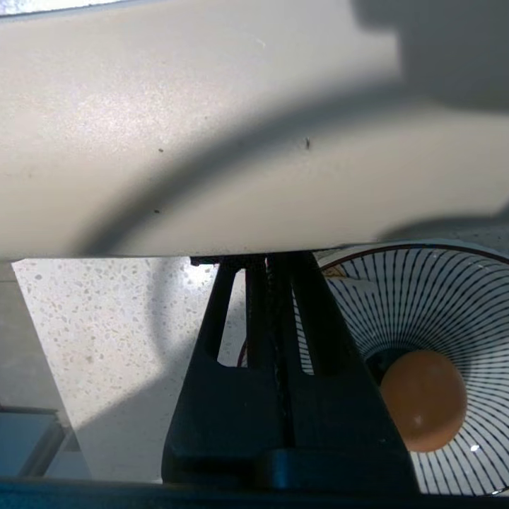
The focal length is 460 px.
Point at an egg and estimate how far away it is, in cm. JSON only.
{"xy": [424, 391], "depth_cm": 21.1}
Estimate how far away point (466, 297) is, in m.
0.215
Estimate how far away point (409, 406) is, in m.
0.215
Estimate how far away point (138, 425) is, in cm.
33.6
